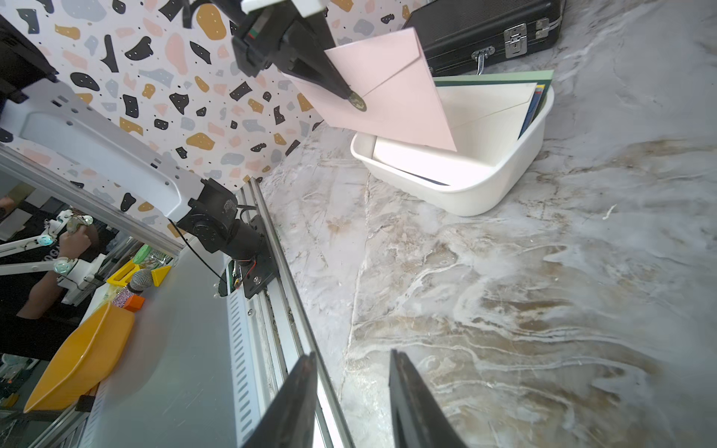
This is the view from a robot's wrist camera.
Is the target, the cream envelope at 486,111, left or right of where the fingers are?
right

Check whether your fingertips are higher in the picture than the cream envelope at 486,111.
no

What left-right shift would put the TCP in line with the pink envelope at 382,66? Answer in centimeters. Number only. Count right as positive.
+2.2

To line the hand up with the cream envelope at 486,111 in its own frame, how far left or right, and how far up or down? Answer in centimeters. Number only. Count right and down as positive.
+14.6, -6.6

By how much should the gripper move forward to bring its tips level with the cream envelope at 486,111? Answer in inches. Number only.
9.5

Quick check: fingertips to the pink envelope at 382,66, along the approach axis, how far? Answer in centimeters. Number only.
17.9

